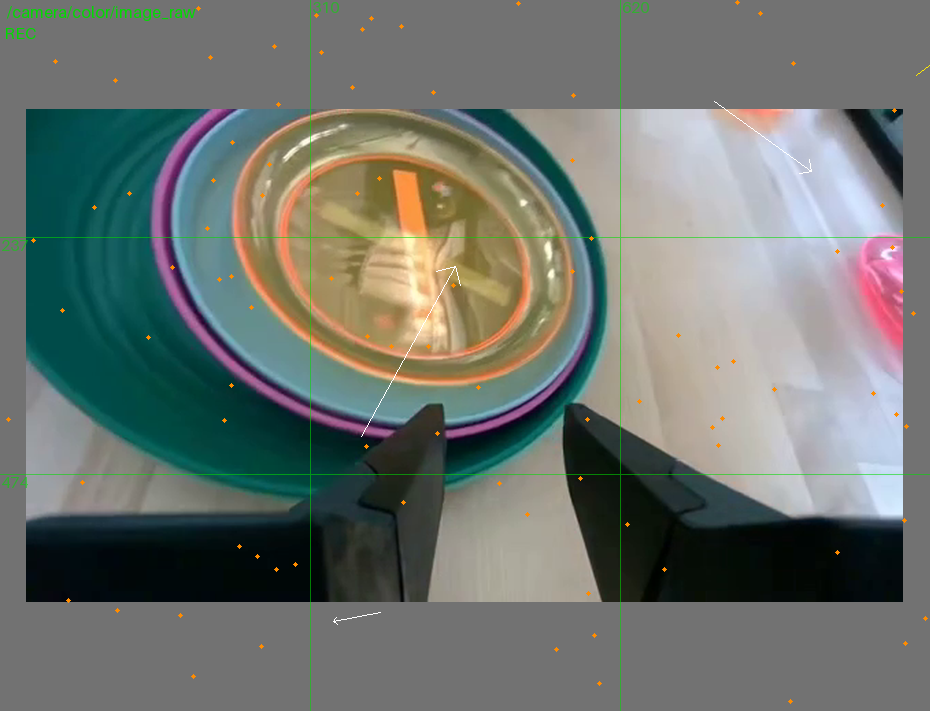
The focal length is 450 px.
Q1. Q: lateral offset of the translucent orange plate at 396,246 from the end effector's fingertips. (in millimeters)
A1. left: 44 millimetres

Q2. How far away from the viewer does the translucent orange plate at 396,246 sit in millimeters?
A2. about 211 millimetres

